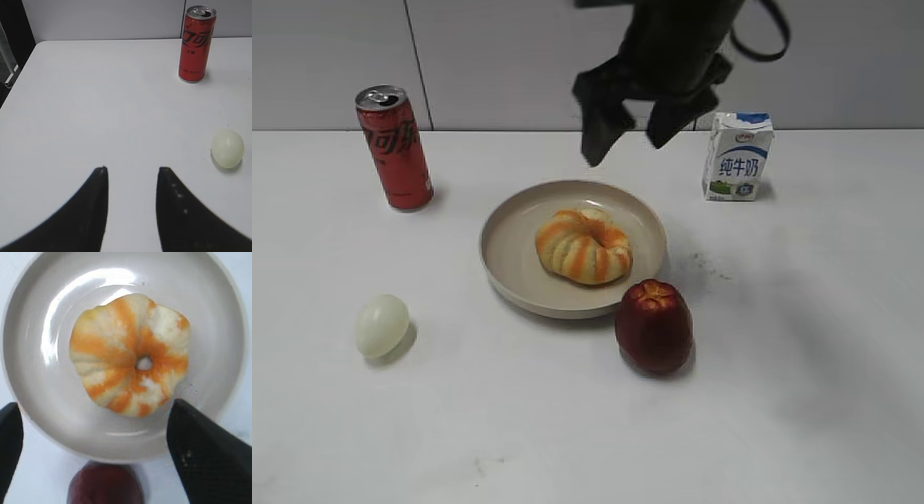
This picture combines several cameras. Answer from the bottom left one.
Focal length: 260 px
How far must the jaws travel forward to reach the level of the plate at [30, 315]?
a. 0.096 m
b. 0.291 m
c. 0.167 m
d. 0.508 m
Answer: c.
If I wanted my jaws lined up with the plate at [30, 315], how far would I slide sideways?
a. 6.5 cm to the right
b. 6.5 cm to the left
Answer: b.
